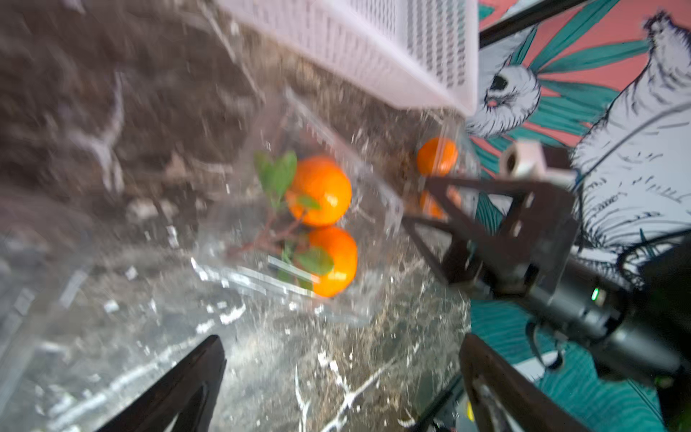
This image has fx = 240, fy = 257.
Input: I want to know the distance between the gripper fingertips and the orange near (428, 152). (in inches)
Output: 13.8
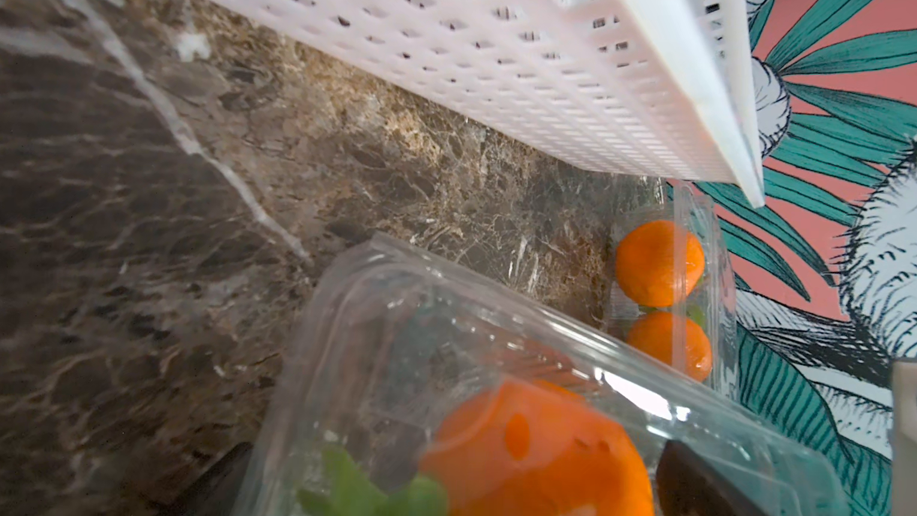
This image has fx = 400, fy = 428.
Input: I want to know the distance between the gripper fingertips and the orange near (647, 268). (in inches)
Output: 9.9
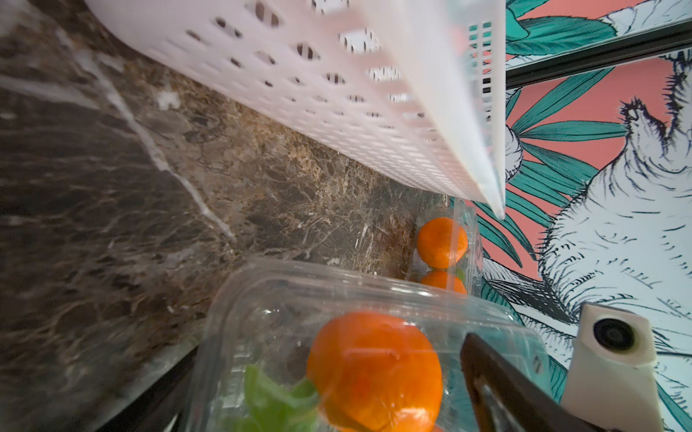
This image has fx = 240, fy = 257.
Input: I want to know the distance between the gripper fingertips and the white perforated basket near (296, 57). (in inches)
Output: 3.7
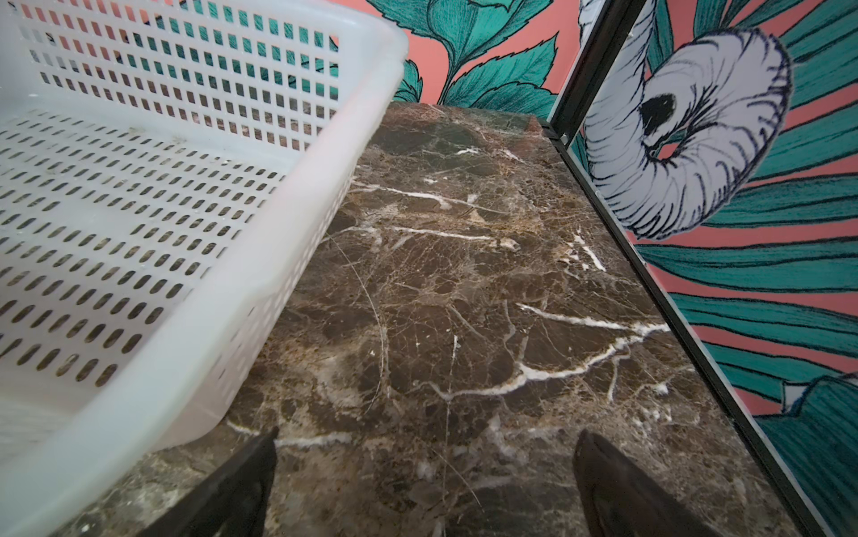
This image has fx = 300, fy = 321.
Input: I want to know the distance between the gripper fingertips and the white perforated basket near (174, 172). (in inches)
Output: 10.5
